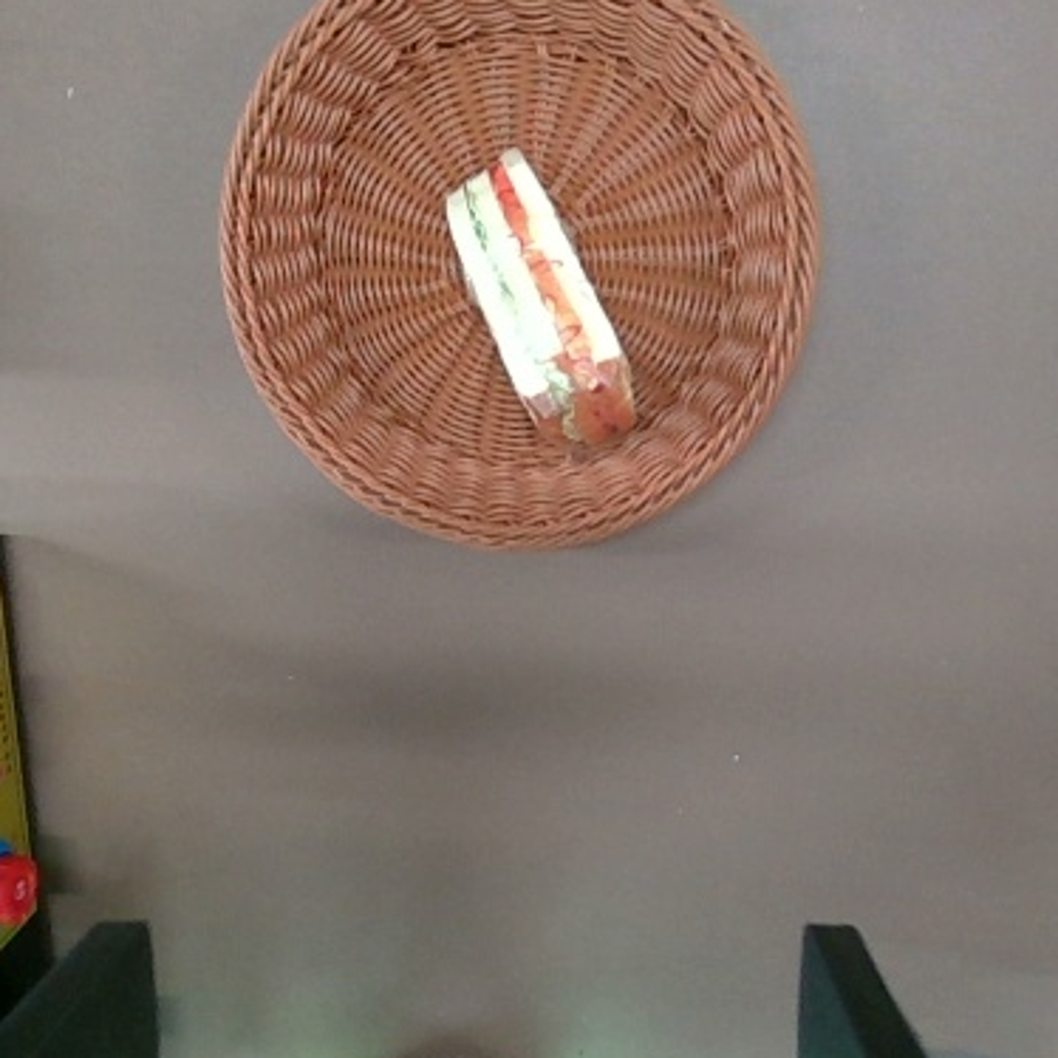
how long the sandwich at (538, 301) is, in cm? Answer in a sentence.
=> The length of the sandwich at (538, 301) is about 14.6 cm.
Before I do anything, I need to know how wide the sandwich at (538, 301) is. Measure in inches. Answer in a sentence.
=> Side to side, the width of the sandwich at (538, 301) is about 1.9 in.
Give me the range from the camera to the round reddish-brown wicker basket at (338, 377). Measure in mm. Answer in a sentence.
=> The estimated depth of the round reddish-brown wicker basket at (338, 377) from the camera is 592 mm.
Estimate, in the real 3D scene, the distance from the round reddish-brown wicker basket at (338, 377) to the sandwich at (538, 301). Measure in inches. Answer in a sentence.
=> From the round reddish-brown wicker basket at (338, 377) to the sandwich at (538, 301) it is 5.9 in.
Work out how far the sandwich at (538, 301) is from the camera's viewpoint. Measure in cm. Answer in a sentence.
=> Looking through the camera, the sandwich at (538, 301) is about 49.4 cm away.
